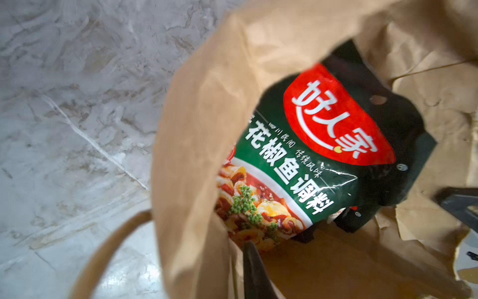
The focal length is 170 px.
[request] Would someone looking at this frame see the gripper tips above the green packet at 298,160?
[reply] no
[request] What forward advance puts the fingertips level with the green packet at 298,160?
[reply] 3.0 inches
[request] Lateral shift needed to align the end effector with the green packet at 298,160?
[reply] right: 2.3 inches
